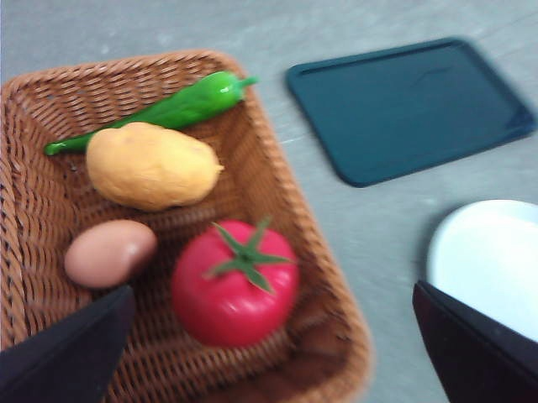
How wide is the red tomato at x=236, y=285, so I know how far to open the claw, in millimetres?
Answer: approx. 77 millimetres
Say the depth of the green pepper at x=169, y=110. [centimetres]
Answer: approx. 31.6 centimetres
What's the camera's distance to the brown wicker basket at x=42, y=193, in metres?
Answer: approx. 0.277 metres
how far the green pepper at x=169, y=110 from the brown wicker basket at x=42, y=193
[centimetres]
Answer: approx. 11.3 centimetres
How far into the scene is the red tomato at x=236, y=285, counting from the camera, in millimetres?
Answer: approx. 221 millimetres
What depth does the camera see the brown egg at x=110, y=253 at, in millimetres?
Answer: approx. 254 millimetres
